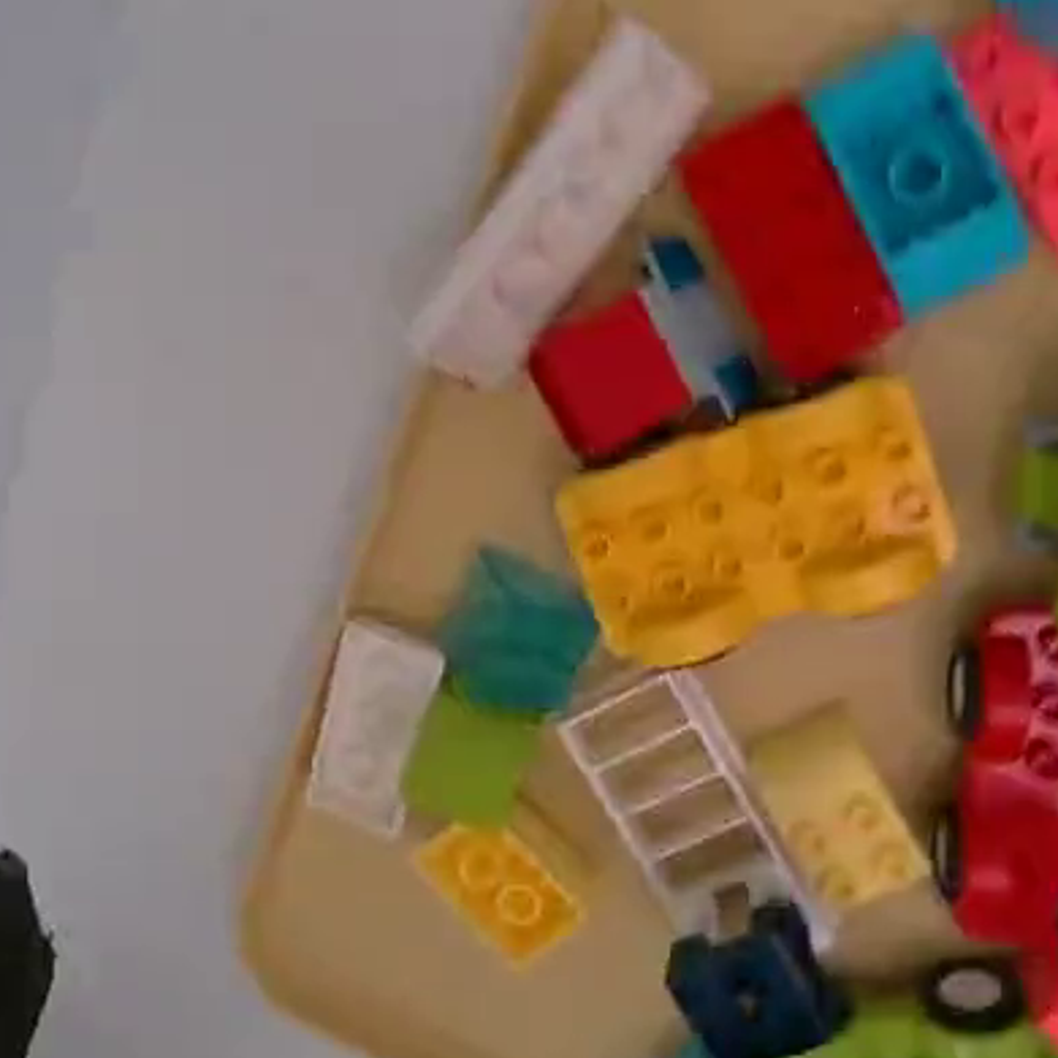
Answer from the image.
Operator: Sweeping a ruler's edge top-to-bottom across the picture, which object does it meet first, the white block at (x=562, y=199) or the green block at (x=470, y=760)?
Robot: The white block.
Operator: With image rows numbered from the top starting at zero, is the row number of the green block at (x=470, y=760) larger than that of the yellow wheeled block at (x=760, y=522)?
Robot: Yes.
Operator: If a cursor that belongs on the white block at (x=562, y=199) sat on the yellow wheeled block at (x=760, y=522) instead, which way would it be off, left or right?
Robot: Right.
